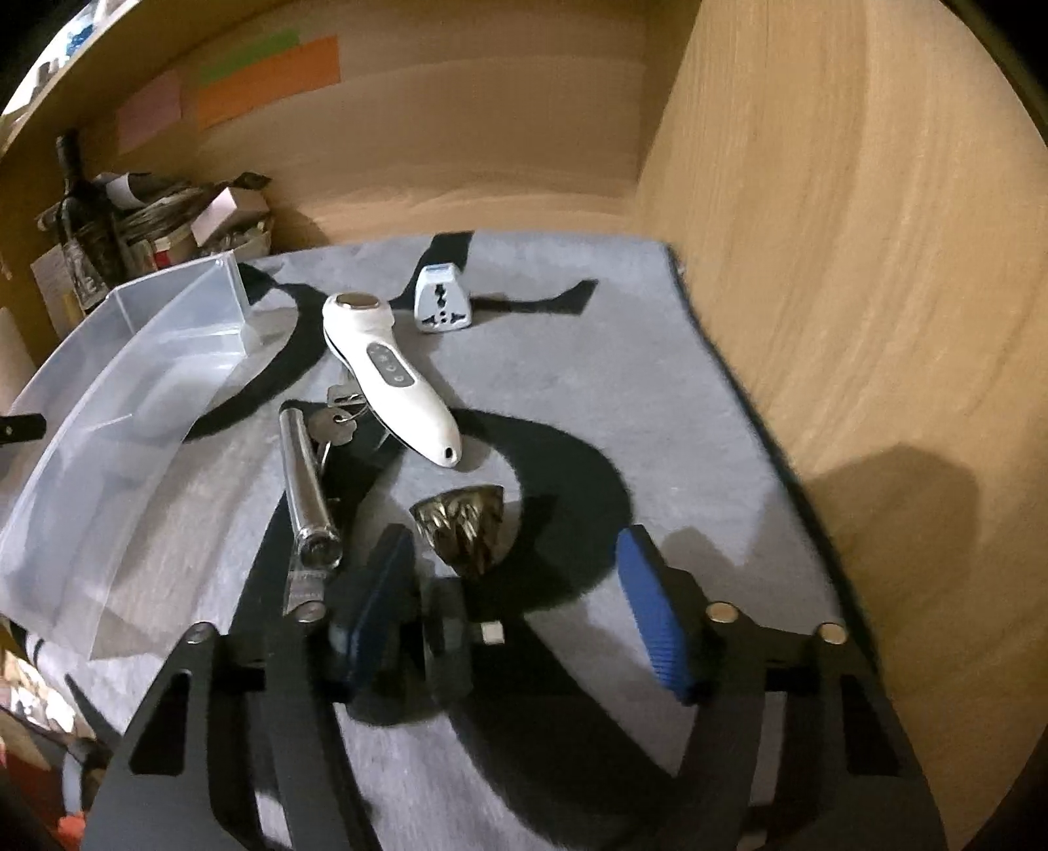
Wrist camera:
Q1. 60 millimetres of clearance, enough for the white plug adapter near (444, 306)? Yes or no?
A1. Yes.

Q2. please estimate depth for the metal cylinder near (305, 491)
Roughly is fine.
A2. 136 millimetres.

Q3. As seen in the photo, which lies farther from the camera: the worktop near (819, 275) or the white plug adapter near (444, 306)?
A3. The white plug adapter.

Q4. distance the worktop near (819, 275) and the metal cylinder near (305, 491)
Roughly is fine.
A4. 223 millimetres.

